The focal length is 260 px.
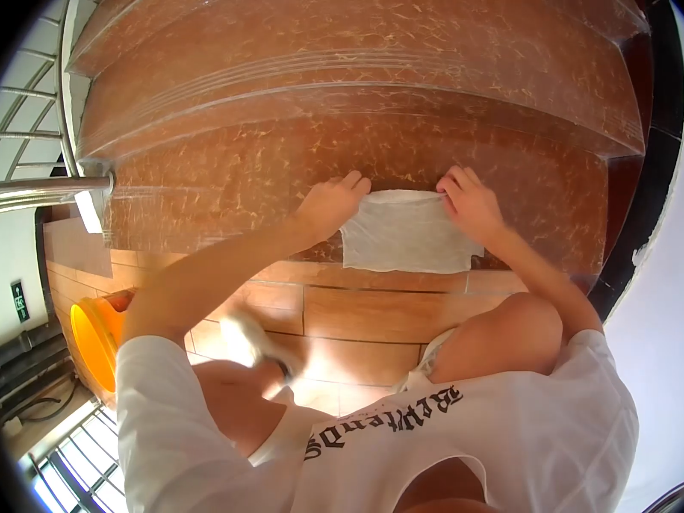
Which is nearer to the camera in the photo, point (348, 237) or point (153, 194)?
point (348, 237)

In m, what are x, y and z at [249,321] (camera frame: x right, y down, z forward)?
(-0.290, 0.203, 0.768)

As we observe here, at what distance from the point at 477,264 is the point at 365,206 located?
0.265 m

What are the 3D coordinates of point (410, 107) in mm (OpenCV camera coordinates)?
(123, -279, 419)

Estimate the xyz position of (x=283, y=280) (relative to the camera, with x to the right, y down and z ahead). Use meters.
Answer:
(-0.169, 0.067, 0.740)

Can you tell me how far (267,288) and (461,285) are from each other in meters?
0.556

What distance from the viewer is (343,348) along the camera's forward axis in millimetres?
754

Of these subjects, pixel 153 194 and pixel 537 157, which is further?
pixel 153 194

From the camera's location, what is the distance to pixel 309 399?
825 mm

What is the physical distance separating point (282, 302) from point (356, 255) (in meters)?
0.332

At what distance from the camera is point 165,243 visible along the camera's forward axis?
62.0 cm

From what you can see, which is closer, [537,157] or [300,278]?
[537,157]

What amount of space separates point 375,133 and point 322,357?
651mm

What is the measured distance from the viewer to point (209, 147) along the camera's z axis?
1.805ft

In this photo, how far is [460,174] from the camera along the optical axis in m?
0.401

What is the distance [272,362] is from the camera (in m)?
0.643

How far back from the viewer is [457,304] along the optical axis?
67.5cm

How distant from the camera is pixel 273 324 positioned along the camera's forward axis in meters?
0.757

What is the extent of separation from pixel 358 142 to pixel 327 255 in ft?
0.787

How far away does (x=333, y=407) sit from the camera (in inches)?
31.63

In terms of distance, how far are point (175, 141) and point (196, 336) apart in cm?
69.8
